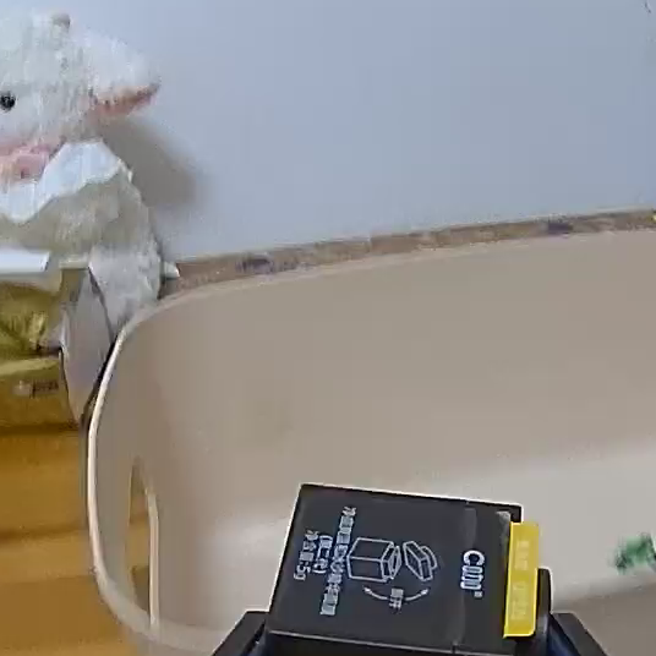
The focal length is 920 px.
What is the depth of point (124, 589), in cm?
21.9
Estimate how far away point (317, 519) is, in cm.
14.6
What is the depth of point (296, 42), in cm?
64.9
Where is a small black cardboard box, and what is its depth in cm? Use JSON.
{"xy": [406, 611], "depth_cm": 13.4}
